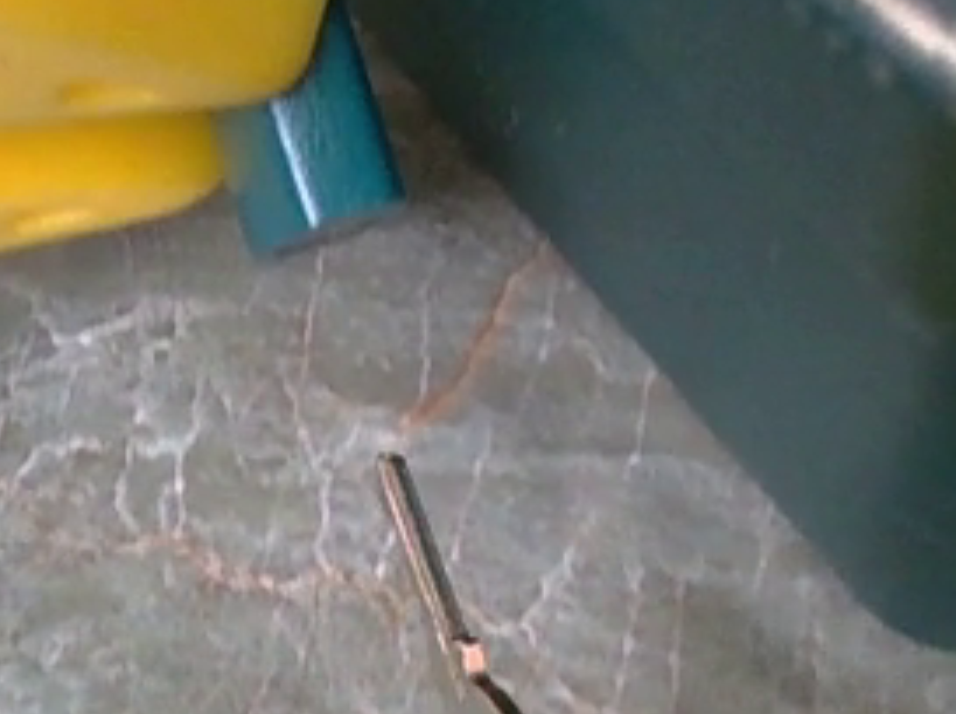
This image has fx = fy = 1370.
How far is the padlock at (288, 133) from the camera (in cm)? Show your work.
True size ≈ 1.0 cm
Endpoints: (230, 150), (375, 109)
Size in pixels = sqrt((375 - 230)^2 + (150 - 109)^2) = 151 px
Distance from the camera = focal length * true size / size in pixels = 1370 * 1.0 / 151 = 9.1 cm
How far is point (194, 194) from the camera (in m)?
0.104
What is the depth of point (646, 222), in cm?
9.4
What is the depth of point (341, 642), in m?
0.116
